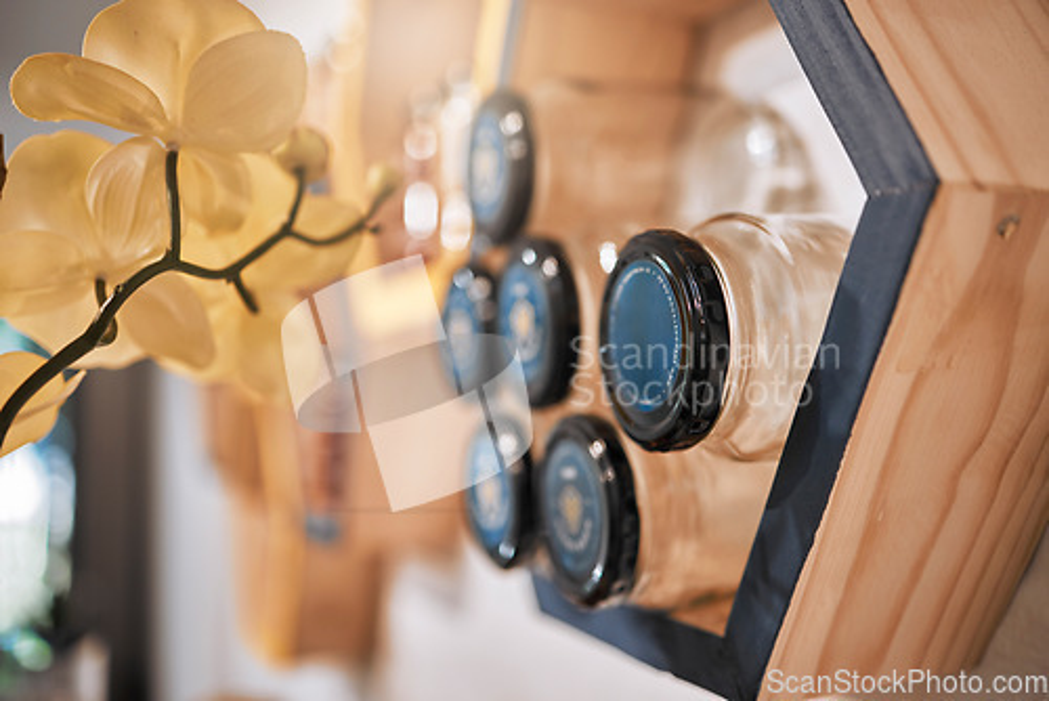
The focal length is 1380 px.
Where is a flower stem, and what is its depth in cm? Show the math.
Pixel: (175, 202)
Edges: (170, 152), (177, 259)
Span in the image = √((177 - 170)² + (259 - 152)²) = 107 px
Real span ≈ 3.0 cm
Distance from the camera = focal length · real span / span in the image = 1380 · 3.0 / 107 = 38.7 cm
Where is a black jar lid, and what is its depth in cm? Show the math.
Pixel: (664, 341)
Edges: (661, 231), (668, 450)
Span in the image = √((668 - 661)² + (450 - 231)²) = 219 px
Real span ≈ 6.2 cm
Distance from the camera = focal length · real span / span in the image = 1380 · 6.2 / 219 = 39.1 cm
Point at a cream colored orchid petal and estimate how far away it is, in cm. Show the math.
Pixel: (87, 95)
Edges: (11, 78), (166, 116)
Span in the image = √((166 - 11)² + (116 - 78)²) = 160 px
Real span ≈ 4.3 cm
Distance from the camera = focal length · real span / span in the image = 1380 · 4.3 / 160 = 37.1 cm
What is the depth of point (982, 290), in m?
0.36
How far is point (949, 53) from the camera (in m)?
0.37
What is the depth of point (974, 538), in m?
0.40
